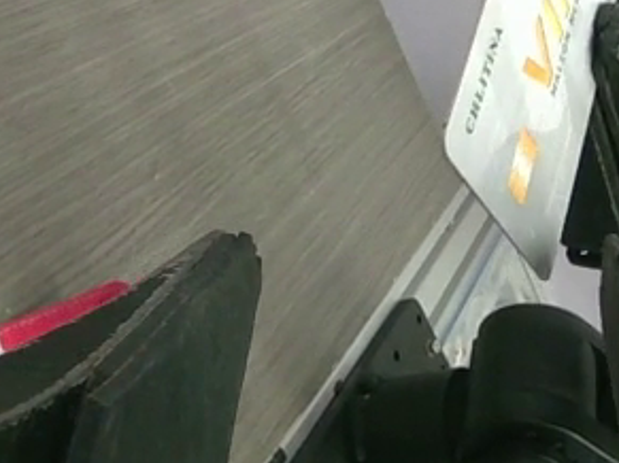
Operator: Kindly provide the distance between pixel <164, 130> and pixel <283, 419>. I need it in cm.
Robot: Roughly 15.3 cm.
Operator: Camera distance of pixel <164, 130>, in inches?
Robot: Roughly 16.0 in.
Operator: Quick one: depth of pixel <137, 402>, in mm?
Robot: Roughly 97 mm.
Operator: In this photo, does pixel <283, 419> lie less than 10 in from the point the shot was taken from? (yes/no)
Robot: No.
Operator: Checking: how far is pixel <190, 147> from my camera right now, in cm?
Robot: Roughly 41.8 cm.
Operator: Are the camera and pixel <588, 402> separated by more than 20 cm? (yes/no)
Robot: Yes.
